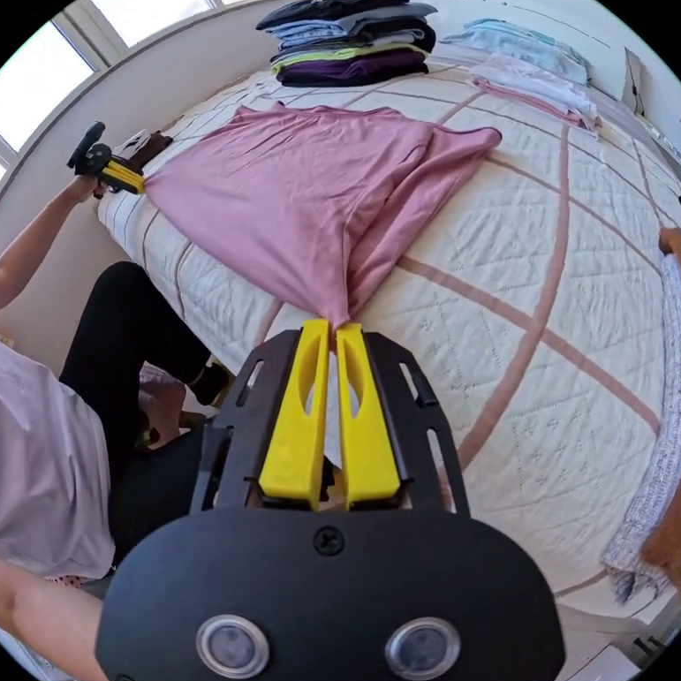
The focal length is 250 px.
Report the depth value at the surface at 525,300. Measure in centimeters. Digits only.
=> 14.6
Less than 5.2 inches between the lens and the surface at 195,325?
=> no
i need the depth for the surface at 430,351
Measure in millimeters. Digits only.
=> 155
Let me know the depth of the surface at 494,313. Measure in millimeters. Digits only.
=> 150
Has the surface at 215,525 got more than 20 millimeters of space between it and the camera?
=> yes
